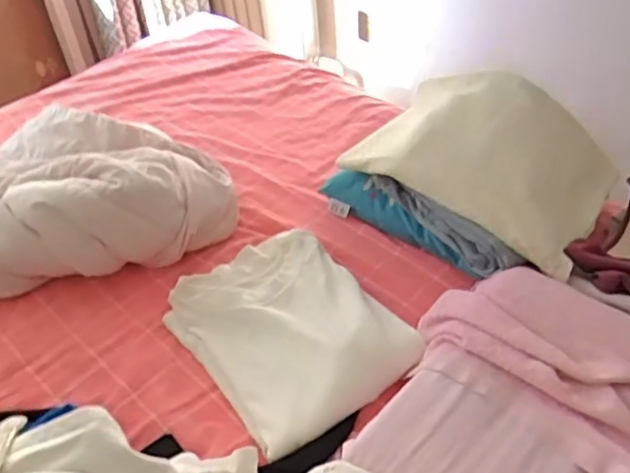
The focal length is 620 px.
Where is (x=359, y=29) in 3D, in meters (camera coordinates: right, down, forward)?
(0.158, -0.741, 2.197)

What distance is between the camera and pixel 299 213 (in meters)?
1.127

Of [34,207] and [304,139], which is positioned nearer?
[34,207]

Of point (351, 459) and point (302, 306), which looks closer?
point (351, 459)

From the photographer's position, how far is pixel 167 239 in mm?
1000

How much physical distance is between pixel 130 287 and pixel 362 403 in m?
0.450

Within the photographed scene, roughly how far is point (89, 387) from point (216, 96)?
0.860m

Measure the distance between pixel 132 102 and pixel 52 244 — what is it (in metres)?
0.694

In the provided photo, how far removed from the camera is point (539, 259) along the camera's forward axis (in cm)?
83.8

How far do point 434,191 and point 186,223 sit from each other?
406 mm

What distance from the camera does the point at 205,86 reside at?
1.595 meters

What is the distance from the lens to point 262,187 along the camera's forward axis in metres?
1.197

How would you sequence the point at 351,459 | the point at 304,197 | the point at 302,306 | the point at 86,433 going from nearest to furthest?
the point at 86,433 → the point at 351,459 → the point at 302,306 → the point at 304,197

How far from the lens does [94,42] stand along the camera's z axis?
2.431 meters

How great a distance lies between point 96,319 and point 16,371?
13.1 centimetres

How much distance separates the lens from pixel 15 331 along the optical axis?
972 mm

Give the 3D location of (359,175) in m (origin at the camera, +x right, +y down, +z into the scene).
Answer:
(0.074, -0.102, 1.031)

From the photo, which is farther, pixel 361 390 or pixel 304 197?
pixel 304 197

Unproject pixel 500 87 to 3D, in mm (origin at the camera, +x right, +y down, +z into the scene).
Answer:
(303, -244, 999)

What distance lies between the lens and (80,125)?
1.189 meters

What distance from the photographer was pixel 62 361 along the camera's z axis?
928 millimetres

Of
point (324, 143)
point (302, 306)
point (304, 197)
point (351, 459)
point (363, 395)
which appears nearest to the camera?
point (351, 459)

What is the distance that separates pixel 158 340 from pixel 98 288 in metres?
0.161
